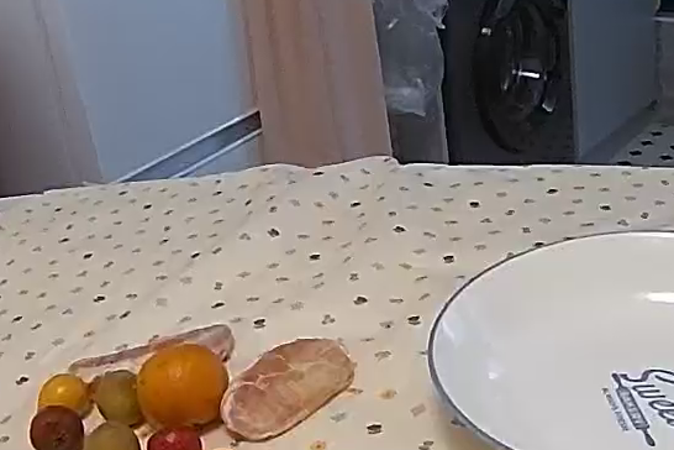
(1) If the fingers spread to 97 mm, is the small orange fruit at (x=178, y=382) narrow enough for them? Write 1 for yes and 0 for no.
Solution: 1
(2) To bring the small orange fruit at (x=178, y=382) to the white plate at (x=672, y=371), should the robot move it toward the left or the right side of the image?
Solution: Right.
